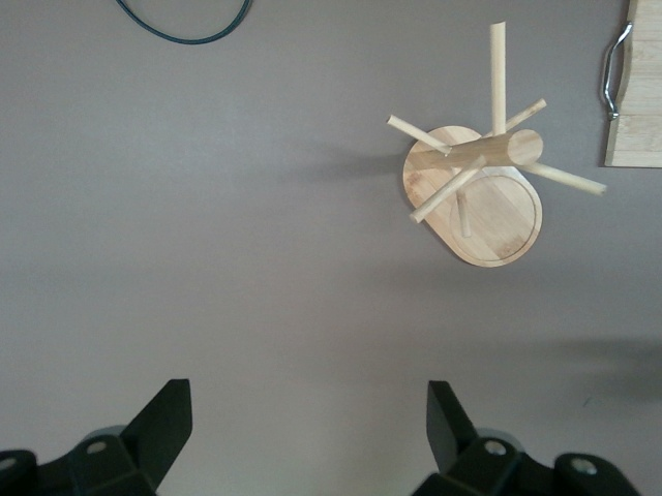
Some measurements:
The z-distance from the camera to the rack @ (497,222) is 56 centimetres.
The distance from the camera to the surface at (140,82) is 54 centimetres.
The scene depth at the surface at (341,226) is 58 centimetres.
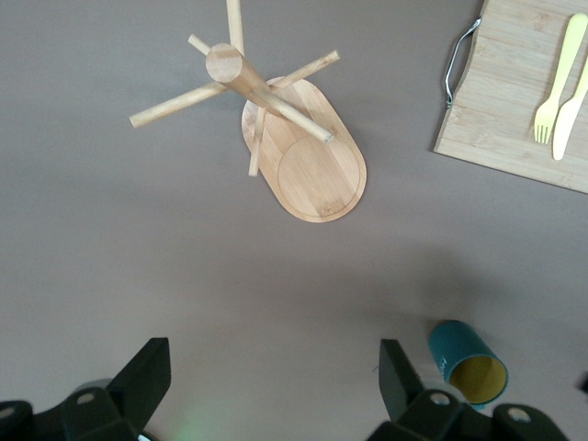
The z-distance from the camera to the rack @ (294,138) is 51 centimetres.
The distance from the camera to the surface at (45,246) is 58 centimetres.
The scene depth at the surface at (446,407) is 10 centimetres.
